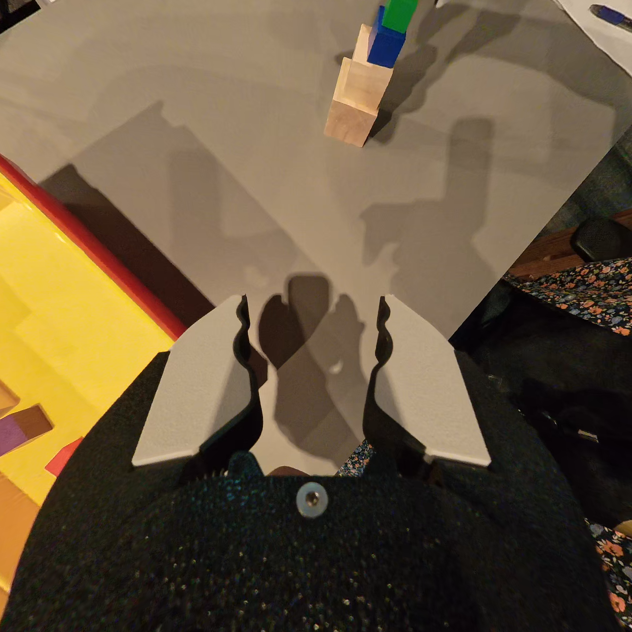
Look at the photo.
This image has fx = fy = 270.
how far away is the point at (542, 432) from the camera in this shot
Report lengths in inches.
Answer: 11.8 in
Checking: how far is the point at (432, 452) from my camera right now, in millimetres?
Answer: 60 mm
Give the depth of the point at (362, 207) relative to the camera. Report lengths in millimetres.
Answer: 328 mm
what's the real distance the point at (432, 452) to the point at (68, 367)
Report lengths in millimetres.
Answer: 307 mm
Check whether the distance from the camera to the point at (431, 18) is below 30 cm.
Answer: no
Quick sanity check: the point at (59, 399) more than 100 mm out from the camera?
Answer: yes
